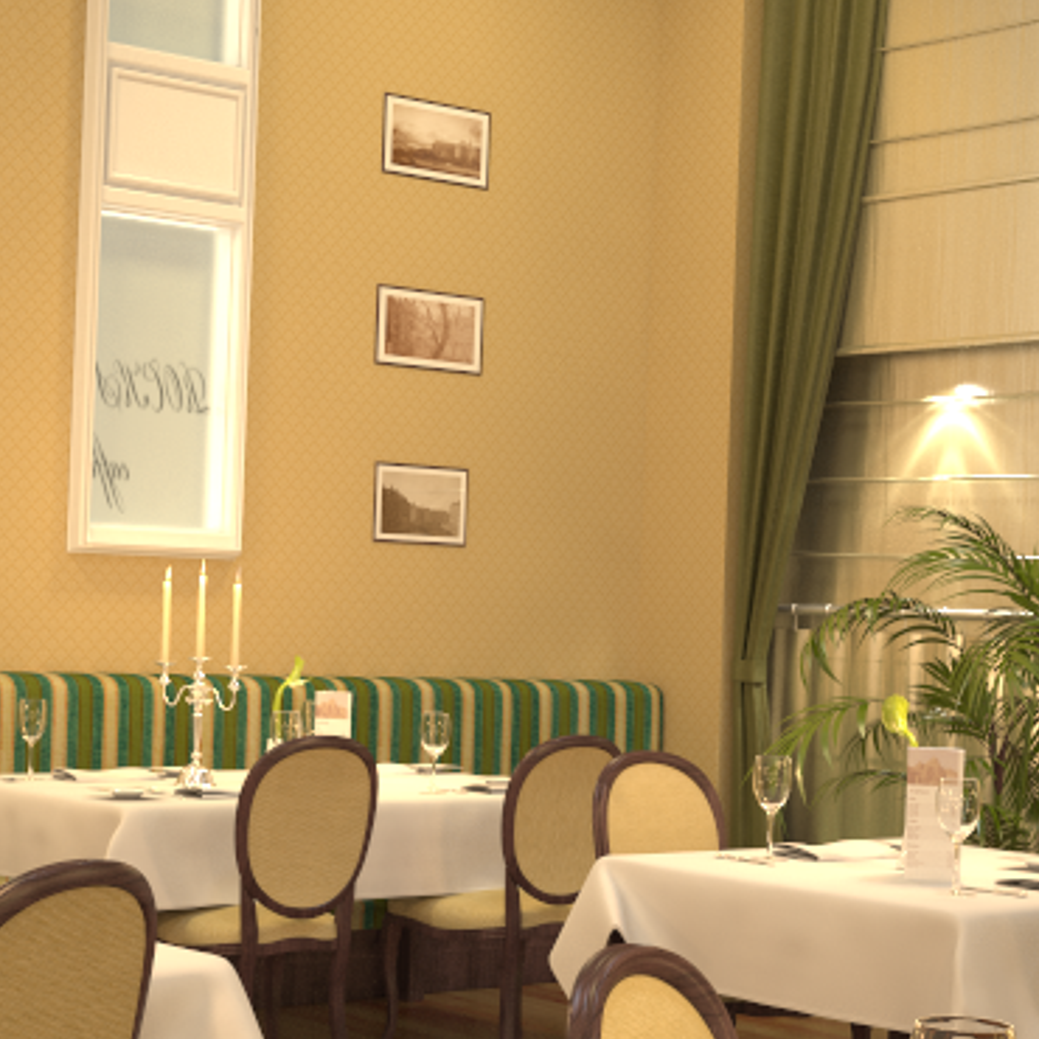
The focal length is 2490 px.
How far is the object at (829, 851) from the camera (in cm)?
561.7
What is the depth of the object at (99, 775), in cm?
718.3
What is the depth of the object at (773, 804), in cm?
549.9
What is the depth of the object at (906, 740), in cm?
544.0
